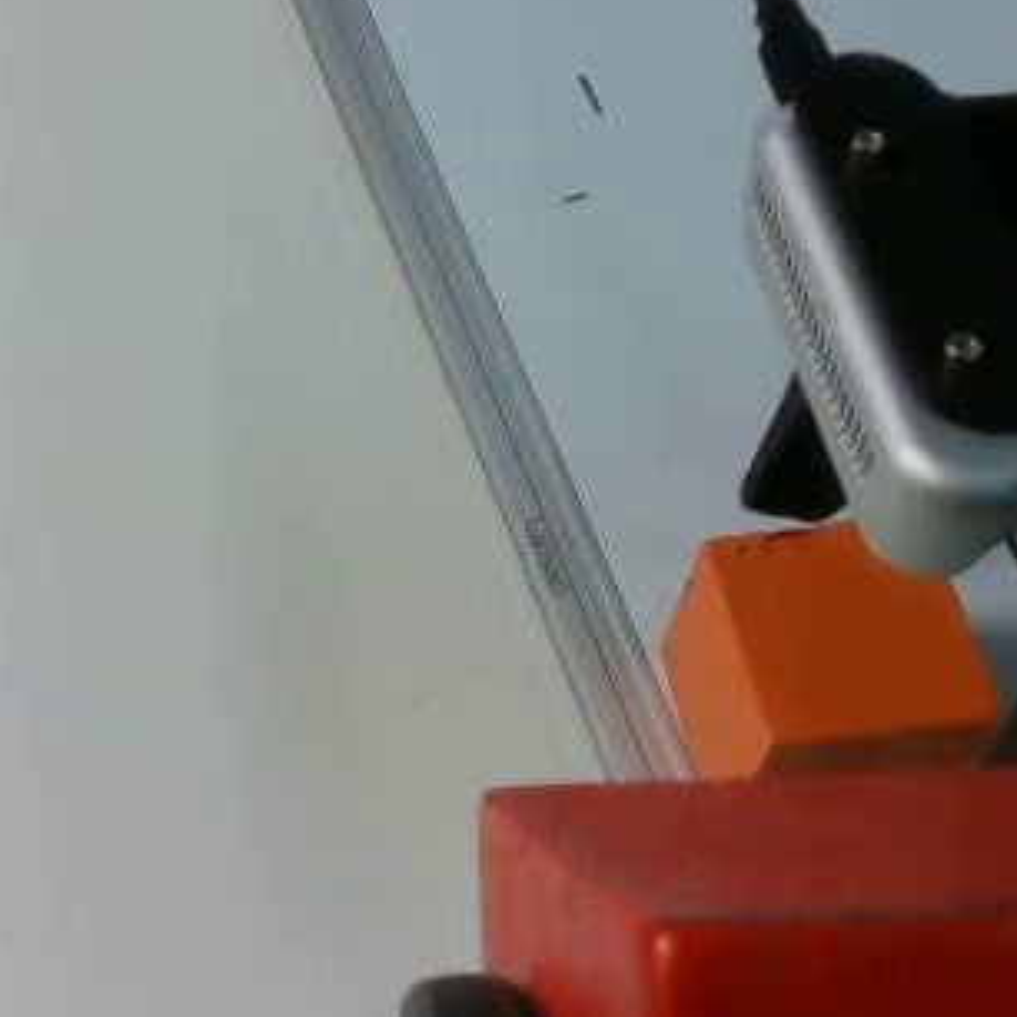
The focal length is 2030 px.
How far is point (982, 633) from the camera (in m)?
0.480
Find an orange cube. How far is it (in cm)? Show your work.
Position in the image: (825, 653)
Endpoints: (662, 663), (972, 630)
Size in pixels = sqrt((972 - 662)**2 + (663 - 630)**2) = 312 px
Physical size ~ 6.9 cm
Distance from the camera = focal length * physical size / size in pixels = 2030 * 6.9 / 312 = 44.9 cm
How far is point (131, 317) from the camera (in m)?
0.534
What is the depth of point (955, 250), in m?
0.302
